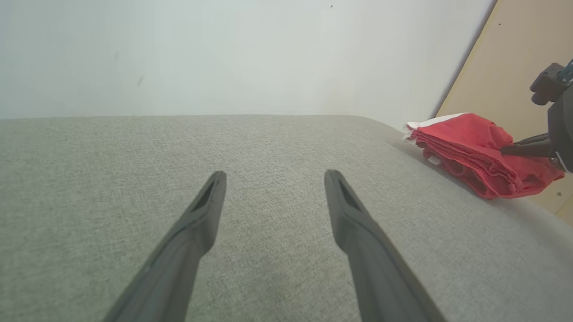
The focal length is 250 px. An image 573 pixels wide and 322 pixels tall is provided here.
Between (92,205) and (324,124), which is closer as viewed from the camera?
(92,205)

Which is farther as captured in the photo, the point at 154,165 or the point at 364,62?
the point at 364,62

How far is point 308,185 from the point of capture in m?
0.214

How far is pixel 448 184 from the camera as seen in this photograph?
332 millimetres

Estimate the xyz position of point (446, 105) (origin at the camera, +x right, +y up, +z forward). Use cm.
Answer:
(71.2, 24.6, 112.7)

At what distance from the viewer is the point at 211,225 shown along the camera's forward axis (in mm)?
81

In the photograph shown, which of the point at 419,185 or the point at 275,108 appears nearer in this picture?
the point at 419,185

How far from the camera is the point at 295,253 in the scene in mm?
142

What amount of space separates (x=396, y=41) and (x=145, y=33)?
71.4cm

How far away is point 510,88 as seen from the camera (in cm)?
89.4

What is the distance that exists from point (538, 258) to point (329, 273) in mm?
254

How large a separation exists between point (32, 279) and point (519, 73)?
125.8cm

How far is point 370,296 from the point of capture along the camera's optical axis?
66 mm

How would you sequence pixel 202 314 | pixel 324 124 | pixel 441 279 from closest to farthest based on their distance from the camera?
pixel 202 314 → pixel 441 279 → pixel 324 124

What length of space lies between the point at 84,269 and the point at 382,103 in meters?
0.934

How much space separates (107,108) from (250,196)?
35.0 centimetres

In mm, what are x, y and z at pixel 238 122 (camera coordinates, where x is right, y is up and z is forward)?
(-65, 52, 324)

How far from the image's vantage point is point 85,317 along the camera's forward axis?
8.1cm

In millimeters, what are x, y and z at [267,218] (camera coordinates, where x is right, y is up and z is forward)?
(-13, -38, 161)

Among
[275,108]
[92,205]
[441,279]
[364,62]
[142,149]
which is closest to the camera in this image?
[92,205]

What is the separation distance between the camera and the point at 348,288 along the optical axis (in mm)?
133

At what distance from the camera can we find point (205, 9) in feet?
1.345
